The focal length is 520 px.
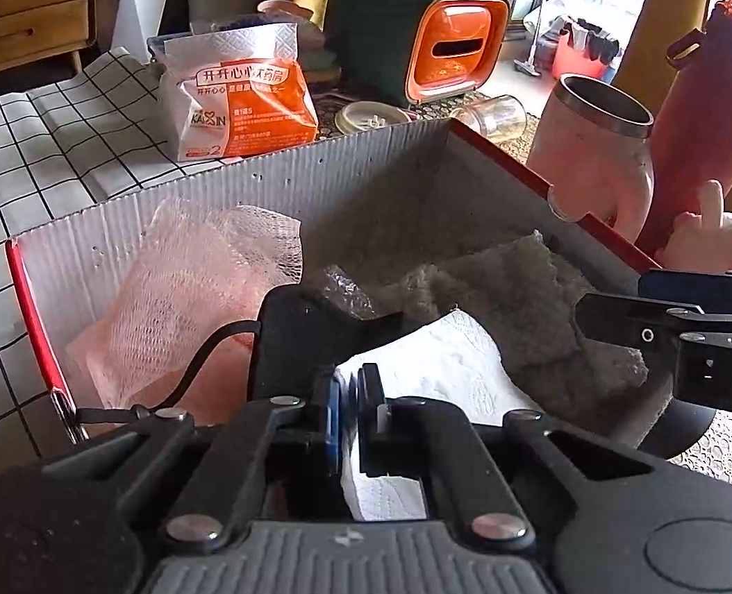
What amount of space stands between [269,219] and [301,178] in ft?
0.283

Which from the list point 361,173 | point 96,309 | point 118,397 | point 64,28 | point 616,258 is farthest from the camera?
point 64,28

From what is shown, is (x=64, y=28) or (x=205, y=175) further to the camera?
(x=64, y=28)

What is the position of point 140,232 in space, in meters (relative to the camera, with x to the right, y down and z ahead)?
(-0.110, -0.030, 0.236)

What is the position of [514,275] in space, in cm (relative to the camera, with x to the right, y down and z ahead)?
(8.3, -1.1, 28.4)

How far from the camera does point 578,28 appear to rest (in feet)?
7.241

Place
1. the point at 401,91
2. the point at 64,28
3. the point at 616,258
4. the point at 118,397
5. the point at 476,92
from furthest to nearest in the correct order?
the point at 64,28, the point at 476,92, the point at 401,91, the point at 616,258, the point at 118,397

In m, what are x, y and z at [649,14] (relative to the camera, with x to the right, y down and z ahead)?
(0.576, -0.547, 0.816)

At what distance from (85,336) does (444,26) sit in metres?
0.487

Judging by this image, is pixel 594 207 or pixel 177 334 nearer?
pixel 177 334

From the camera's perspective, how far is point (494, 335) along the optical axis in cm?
27.8

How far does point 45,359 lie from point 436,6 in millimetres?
491

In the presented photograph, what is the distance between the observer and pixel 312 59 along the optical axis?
21.45 inches

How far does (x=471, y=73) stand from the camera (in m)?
0.604

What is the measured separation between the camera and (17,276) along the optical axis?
0.177 meters

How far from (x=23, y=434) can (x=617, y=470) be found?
280 mm

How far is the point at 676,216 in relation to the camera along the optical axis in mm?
417

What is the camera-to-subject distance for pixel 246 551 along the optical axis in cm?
5.9

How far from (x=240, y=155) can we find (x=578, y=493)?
0.425 meters

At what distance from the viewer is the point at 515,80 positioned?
7.596ft

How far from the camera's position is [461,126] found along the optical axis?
32.8 cm

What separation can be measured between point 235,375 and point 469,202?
210 millimetres
